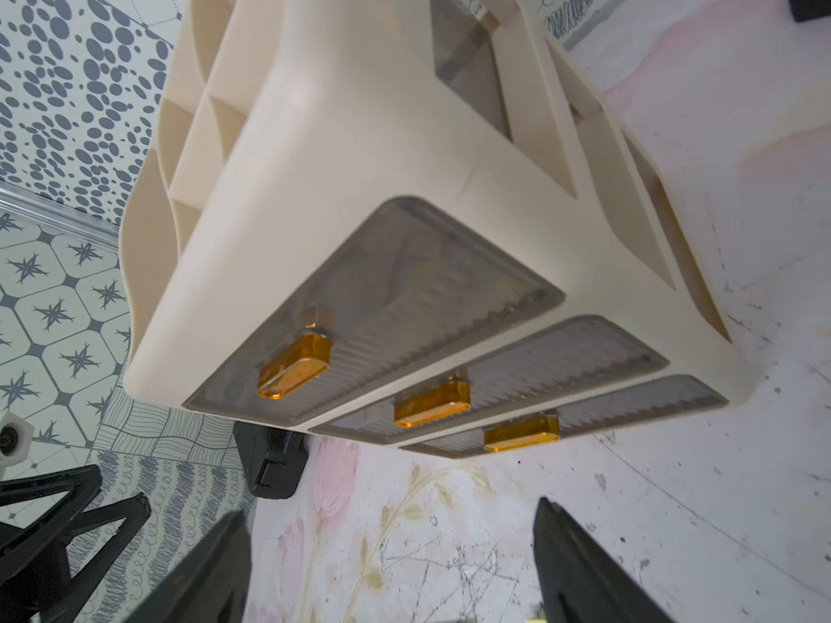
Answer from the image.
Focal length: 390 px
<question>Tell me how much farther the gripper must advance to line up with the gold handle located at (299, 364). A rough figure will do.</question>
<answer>about 0.05 m</answer>
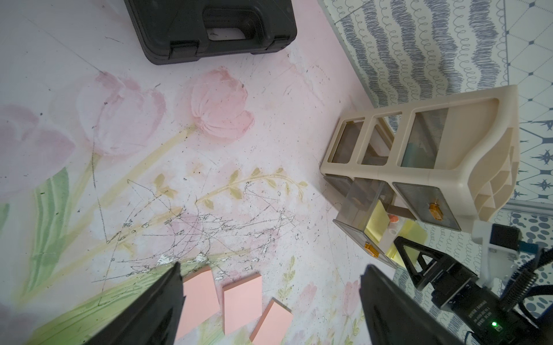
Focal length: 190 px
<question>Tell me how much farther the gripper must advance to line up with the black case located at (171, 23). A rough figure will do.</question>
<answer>about 0.20 m</answer>
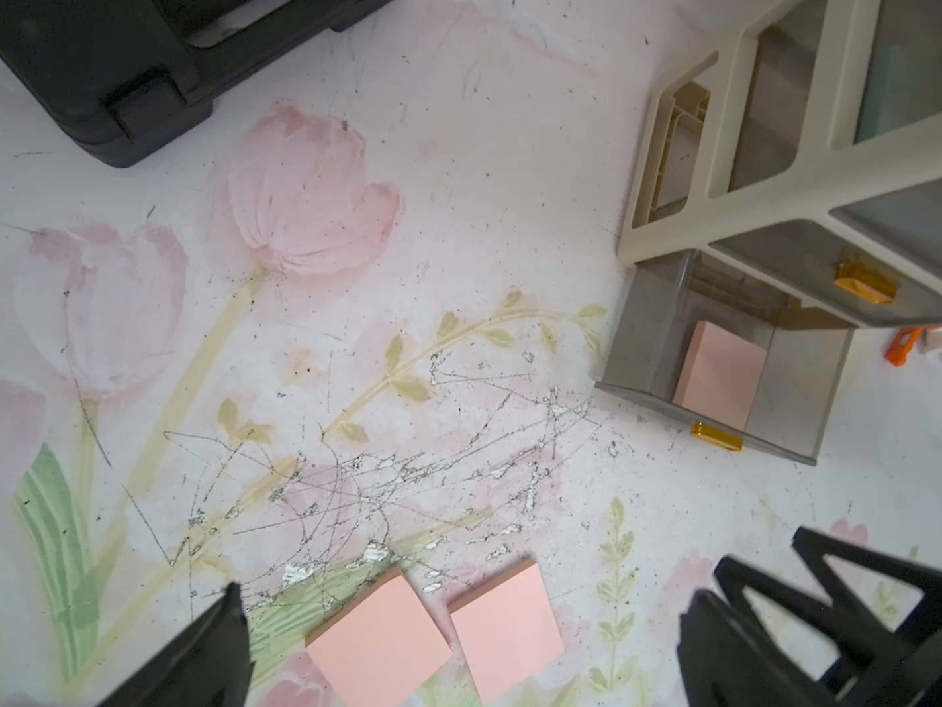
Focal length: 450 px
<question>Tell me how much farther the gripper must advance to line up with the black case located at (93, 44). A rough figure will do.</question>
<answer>about 0.19 m</answer>
